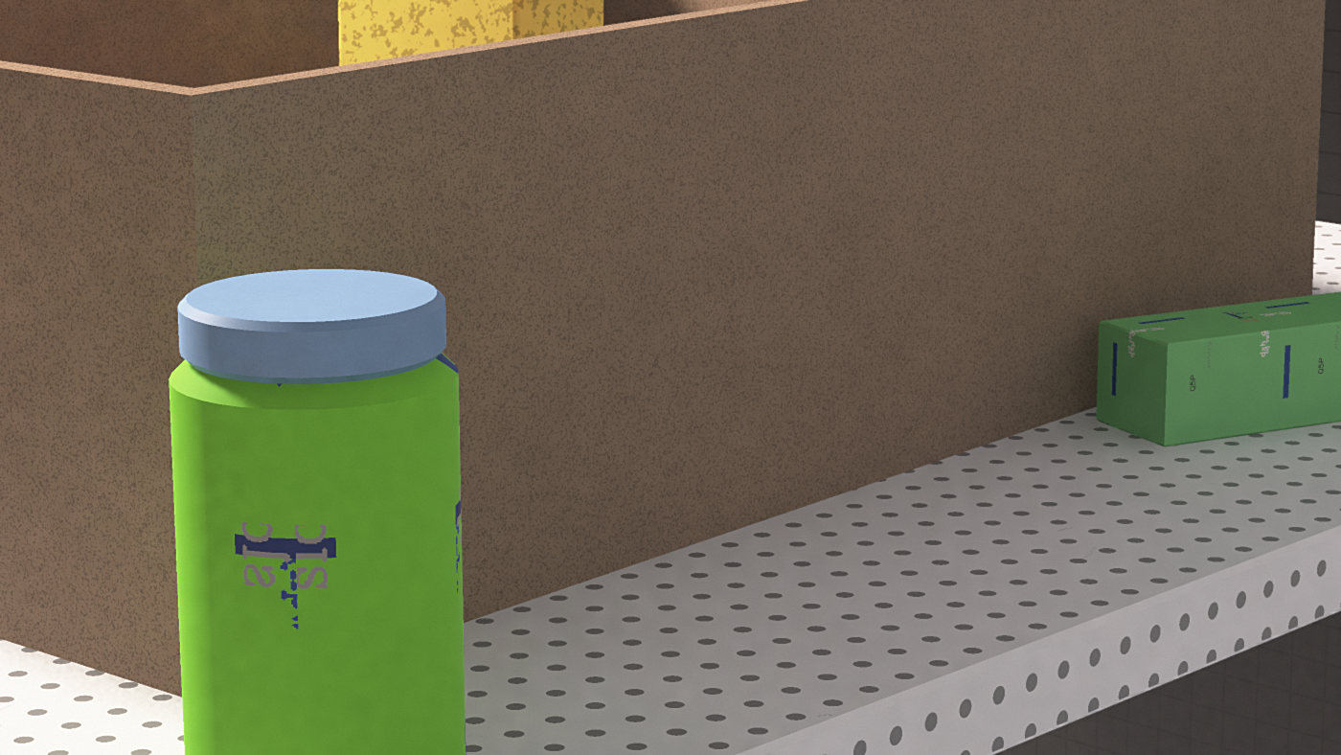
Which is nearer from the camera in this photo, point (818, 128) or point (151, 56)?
point (818, 128)

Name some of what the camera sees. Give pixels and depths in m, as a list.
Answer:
- jar (318, 516): 0.761 m

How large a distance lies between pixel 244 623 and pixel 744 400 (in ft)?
1.011

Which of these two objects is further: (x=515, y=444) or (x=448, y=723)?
(x=515, y=444)

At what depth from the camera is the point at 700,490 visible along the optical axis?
3.399 feet

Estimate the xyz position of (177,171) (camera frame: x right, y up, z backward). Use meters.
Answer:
(-0.131, 0.055, -0.855)

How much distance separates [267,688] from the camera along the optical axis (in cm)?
77.2

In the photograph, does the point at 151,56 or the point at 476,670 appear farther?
the point at 151,56

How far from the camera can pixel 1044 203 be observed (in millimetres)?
1163

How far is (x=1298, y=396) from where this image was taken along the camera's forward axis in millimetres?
1175

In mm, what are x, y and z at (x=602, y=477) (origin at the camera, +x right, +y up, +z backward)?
(-21, -31, -998)

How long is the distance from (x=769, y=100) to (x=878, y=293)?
0.310 feet

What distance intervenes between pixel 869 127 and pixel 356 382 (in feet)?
1.166

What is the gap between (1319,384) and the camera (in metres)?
1.179

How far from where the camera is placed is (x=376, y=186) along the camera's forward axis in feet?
2.965

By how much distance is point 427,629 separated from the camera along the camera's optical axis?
782 mm

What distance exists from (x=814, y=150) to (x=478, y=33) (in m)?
0.271

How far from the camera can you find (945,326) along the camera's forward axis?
3.699ft
